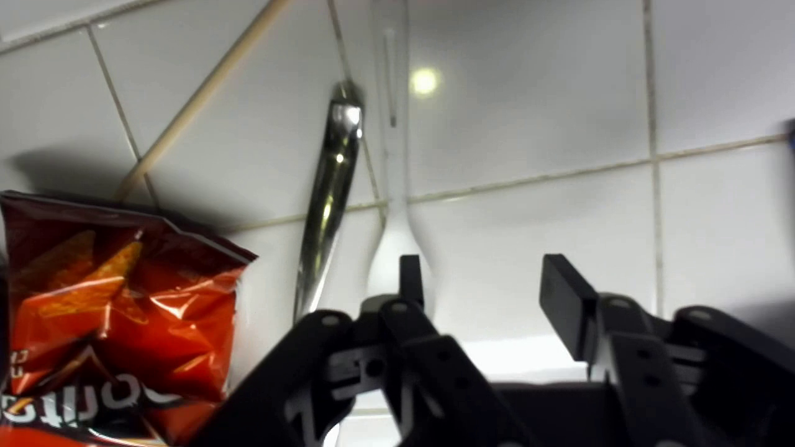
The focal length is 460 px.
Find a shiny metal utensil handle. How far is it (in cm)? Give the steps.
Position in the image: (343, 121)
Edges: (310, 200), (344, 207)
Size in pixels = sqrt((344 - 310)**2 + (207 - 200)**2) = 35 px
True size ~ 1.6 cm
Distance = focal length * true size / size in pixels = 460 * 1.6 / 35 = 21.0 cm
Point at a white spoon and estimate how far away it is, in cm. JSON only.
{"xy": [399, 244], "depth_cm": 20.7}
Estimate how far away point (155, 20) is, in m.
0.195
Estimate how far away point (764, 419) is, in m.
0.100
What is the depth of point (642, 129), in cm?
17.0
